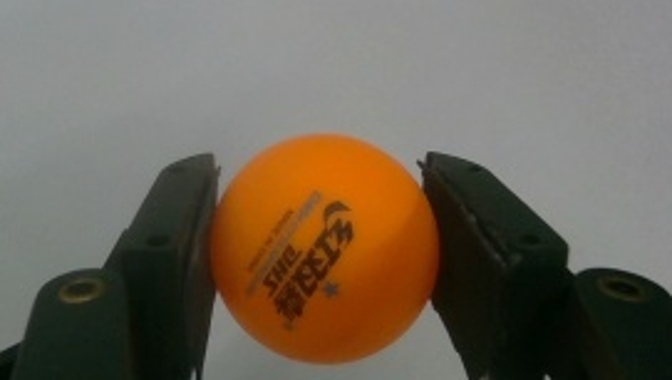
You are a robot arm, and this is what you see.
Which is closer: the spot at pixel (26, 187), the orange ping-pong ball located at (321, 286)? The orange ping-pong ball located at (321, 286) is in front.
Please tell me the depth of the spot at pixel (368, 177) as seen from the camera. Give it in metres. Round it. That's 0.09 m.
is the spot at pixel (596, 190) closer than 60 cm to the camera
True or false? True.
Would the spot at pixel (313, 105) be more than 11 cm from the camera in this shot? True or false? True.
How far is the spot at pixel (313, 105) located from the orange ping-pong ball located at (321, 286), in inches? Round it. About 6 in apart.
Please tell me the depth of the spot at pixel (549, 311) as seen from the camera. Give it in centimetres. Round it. The camera is 7 cm from the spot at pixel (549, 311).
